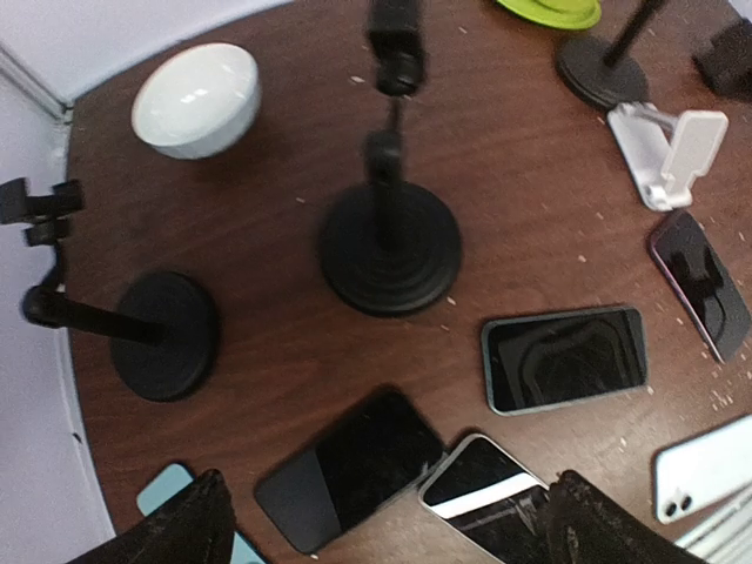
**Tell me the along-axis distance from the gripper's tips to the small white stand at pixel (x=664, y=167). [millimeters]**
It's 237mm.

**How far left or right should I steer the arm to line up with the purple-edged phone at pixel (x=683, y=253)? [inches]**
10.9in to the right, approximately.

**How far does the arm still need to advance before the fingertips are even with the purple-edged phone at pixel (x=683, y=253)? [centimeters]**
Approx. 23.0cm.

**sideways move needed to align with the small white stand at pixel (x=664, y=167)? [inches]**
For the small white stand at pixel (x=664, y=167): 9.4in to the right.

